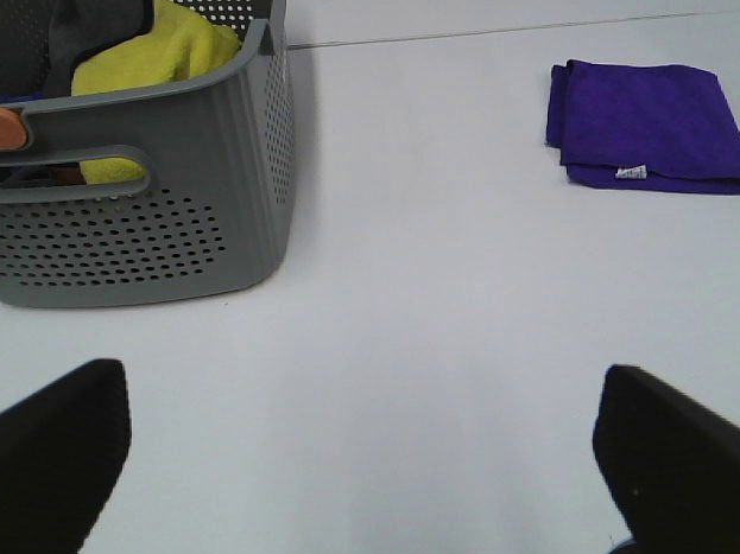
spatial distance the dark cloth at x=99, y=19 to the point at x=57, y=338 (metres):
0.264
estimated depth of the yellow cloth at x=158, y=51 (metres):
0.460
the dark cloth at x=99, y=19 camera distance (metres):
0.483
